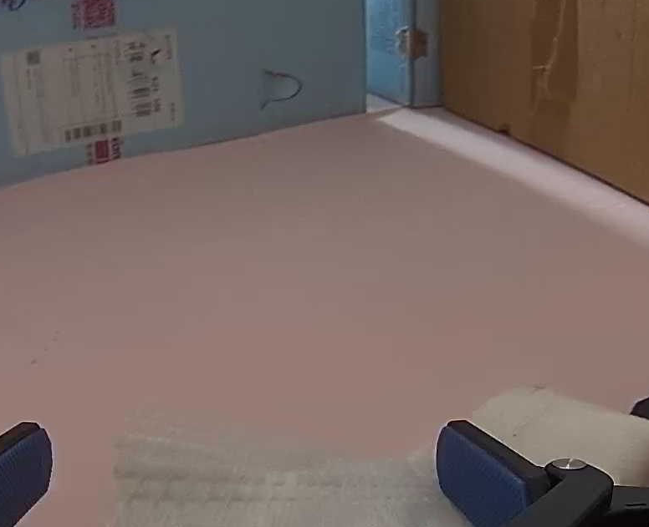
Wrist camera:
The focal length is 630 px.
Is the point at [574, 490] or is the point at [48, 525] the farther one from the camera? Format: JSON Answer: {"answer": "point at [48, 525]"}
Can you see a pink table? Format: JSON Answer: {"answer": true}
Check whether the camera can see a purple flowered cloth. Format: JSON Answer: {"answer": false}
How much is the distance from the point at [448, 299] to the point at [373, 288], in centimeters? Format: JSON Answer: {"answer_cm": 3.4}
